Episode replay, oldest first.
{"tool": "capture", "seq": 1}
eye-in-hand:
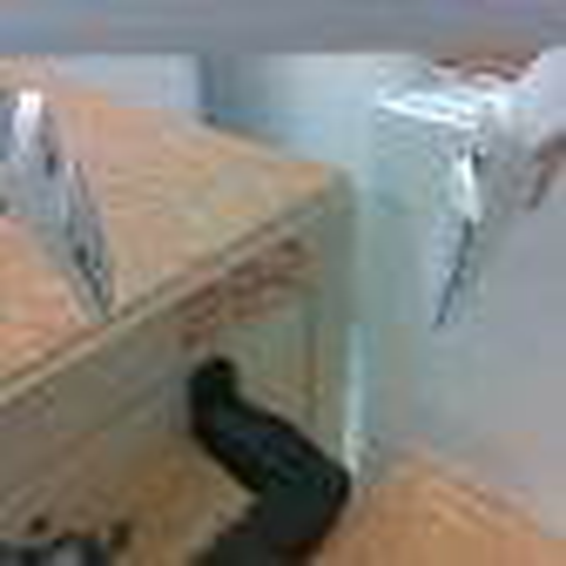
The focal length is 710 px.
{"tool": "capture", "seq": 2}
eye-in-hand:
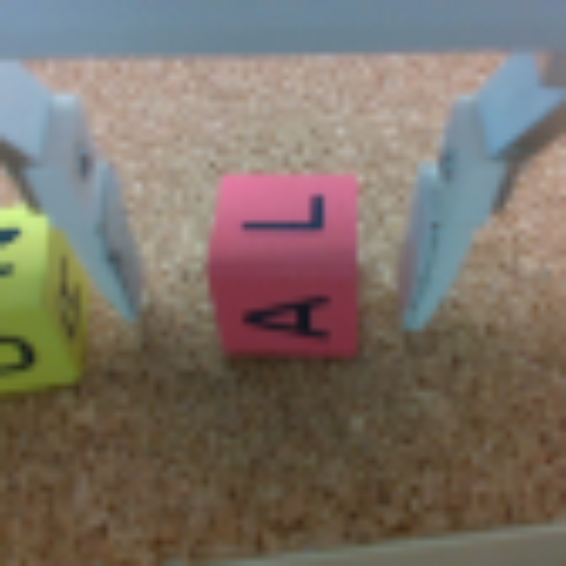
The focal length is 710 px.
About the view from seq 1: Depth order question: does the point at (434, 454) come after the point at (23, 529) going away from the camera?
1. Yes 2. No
1
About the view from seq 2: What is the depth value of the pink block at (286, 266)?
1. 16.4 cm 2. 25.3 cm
1
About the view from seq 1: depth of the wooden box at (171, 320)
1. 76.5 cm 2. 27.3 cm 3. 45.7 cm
2
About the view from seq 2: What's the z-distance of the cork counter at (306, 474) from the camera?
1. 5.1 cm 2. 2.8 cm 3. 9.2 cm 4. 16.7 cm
4
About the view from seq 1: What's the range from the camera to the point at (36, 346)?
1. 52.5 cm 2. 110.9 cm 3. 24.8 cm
3
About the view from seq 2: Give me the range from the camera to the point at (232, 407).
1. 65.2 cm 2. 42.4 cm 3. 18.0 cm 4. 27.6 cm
3
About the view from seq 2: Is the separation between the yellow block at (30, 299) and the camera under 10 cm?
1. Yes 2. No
2
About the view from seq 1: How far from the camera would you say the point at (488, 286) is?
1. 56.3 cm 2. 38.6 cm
2
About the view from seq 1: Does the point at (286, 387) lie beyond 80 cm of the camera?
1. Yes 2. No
2
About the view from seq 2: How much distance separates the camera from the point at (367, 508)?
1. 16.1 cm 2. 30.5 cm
1
